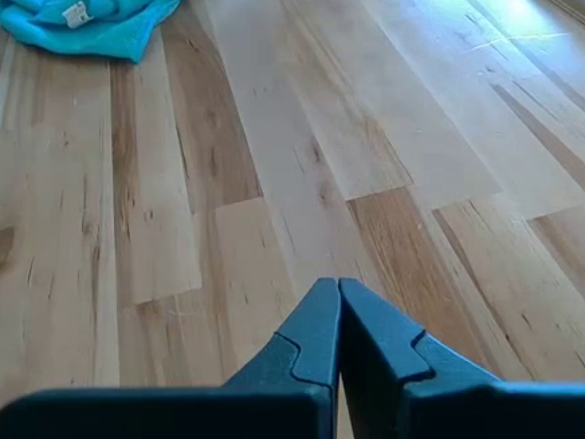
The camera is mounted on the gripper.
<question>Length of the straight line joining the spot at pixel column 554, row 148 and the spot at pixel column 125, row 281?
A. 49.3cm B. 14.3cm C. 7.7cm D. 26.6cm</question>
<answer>D.</answer>
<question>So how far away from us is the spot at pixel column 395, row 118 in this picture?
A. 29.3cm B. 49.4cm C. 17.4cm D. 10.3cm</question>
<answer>A.</answer>
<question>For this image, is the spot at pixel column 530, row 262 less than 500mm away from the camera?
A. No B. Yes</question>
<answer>B.</answer>
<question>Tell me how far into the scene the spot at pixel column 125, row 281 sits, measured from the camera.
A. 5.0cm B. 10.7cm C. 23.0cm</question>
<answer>C.</answer>
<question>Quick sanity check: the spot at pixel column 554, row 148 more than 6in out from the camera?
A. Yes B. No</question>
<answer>A.</answer>
